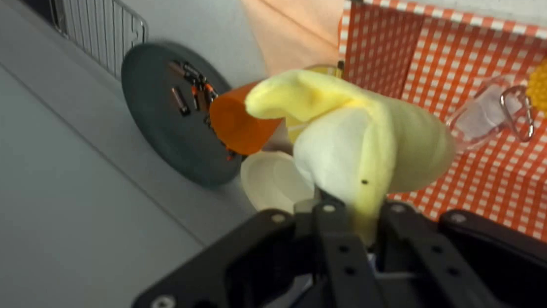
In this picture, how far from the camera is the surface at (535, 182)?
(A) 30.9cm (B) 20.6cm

(A)

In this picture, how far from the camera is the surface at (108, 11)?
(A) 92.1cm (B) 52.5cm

(B)

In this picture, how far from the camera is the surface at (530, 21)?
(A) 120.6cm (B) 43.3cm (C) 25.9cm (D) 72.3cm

(C)

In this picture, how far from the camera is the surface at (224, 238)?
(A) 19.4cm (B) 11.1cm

(B)

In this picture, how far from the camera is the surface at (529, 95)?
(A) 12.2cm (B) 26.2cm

(B)

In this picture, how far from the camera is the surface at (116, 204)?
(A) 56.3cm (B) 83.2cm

(A)

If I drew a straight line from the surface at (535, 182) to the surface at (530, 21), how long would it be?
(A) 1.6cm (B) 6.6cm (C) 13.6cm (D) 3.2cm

(C)

